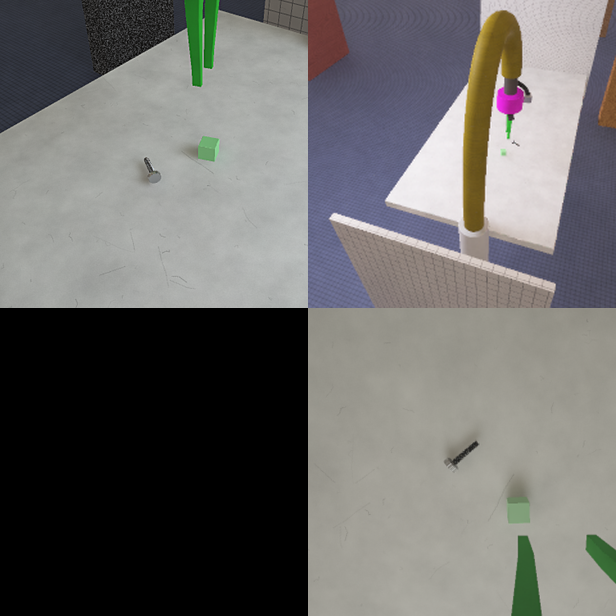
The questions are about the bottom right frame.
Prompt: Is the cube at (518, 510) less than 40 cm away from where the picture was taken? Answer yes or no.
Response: yes

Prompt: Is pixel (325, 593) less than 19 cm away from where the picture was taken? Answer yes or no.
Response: no

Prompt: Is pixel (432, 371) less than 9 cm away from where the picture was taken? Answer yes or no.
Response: no

